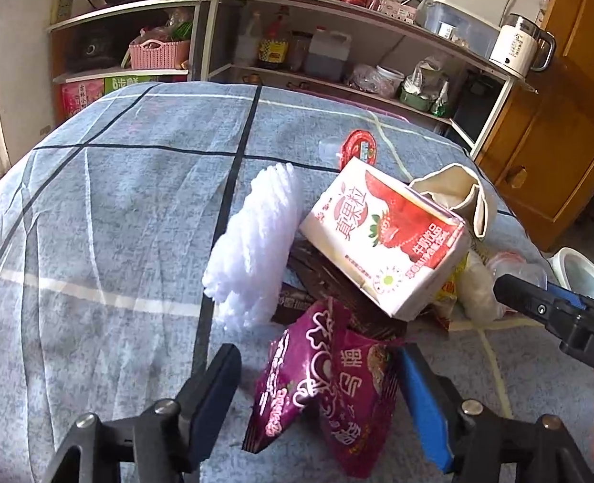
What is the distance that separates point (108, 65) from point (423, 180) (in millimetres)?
1238

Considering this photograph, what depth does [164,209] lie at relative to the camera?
18.1 cm

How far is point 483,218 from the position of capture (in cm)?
15.3

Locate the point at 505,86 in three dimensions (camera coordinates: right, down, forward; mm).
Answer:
(699, -566, 718)

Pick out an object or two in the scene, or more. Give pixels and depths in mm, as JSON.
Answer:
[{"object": "strawberry milk carton", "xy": [383, 235], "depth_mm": 127}, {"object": "crumpled purple snack bag", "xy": [336, 393], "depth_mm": 82}, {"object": "blue checked tablecloth", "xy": [83, 211], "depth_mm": 164}, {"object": "tan paper bag", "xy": [460, 192], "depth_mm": 172}]

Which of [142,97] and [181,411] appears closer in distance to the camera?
[181,411]

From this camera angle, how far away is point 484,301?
0.16 m

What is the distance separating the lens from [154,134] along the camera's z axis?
0.839 ft

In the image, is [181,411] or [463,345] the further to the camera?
[463,345]

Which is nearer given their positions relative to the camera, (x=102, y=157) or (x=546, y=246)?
(x=102, y=157)

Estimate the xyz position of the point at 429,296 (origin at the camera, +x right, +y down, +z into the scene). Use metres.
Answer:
(0.060, 0.024, 0.123)

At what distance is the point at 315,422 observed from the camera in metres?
0.10

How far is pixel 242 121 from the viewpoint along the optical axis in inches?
11.83

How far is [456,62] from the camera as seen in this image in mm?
1031

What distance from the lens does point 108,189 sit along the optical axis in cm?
18.5

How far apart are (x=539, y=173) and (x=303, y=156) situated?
4.500 feet

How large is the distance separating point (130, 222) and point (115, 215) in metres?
0.01

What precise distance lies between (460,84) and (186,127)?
1.34 meters
